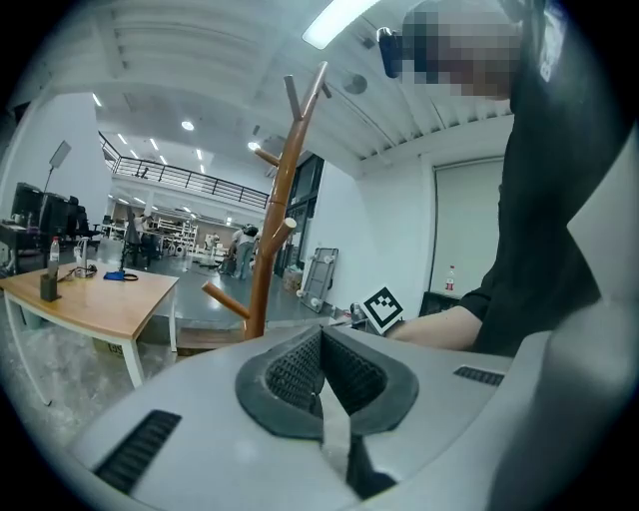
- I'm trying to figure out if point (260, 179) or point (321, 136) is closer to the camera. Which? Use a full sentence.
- Looking at point (260, 179) and point (321, 136), what sits nearer the lens is point (321, 136).
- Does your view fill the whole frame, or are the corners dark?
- The corners are dark, as the wide, round lens view doesn't fill the frame.
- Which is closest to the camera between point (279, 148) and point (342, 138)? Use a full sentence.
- Measured from the camera, the closer of point (279, 148) and point (342, 138) is point (342, 138).
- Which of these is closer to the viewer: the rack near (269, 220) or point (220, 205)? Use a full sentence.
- Of the rack near (269, 220) and point (220, 205), the lower depth value goes to the rack near (269, 220).
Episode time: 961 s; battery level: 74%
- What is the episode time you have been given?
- 961 s
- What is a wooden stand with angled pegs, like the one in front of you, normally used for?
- It is normally used for hanging things such as coats, hats or bags.
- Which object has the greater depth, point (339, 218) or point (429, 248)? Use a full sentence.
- Of point (339, 218) and point (429, 248), the more distant from the viewpoint is point (339, 218).
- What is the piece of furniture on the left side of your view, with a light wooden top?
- It is a table with white legs.
